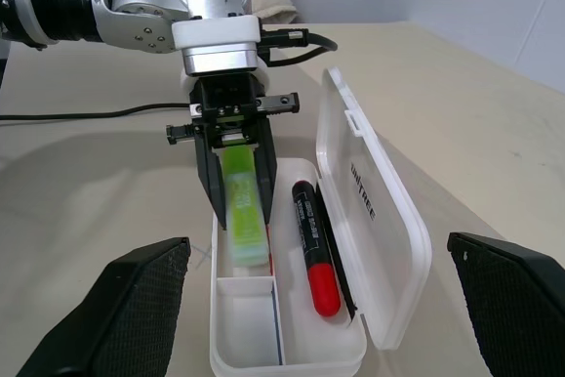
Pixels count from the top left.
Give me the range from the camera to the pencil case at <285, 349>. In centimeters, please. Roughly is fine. The pencil case at <285, 349> sits about 22 cm away.
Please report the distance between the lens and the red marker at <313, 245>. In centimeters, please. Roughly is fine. That's 26 cm.
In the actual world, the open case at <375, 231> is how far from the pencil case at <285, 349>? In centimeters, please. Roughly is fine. Close to 8 cm.
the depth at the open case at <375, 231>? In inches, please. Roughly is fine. It's about 8 in away.
